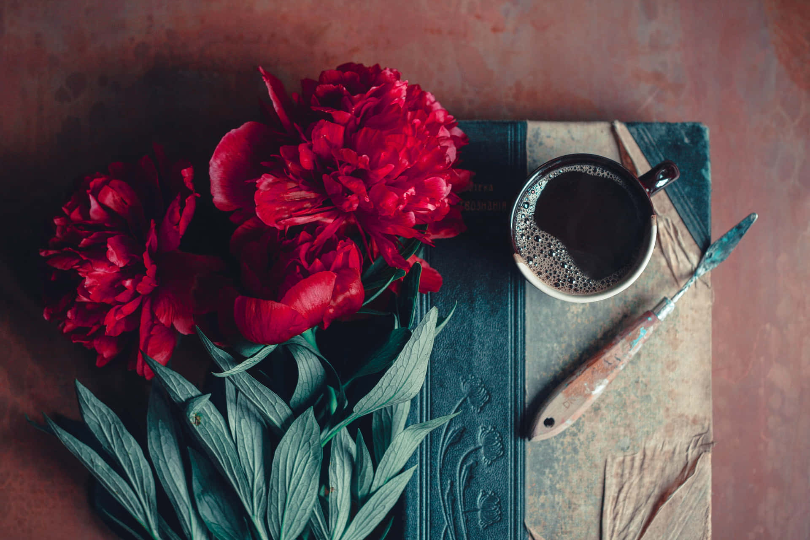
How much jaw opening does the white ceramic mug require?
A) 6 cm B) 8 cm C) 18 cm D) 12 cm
B

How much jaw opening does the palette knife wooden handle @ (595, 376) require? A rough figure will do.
2 cm.

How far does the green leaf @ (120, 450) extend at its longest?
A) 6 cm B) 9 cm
B

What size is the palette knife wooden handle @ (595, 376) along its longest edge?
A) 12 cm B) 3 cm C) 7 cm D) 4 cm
A

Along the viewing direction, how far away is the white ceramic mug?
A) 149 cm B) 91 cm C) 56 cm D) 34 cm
D

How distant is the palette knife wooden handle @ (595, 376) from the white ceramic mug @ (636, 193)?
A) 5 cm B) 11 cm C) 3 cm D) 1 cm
B

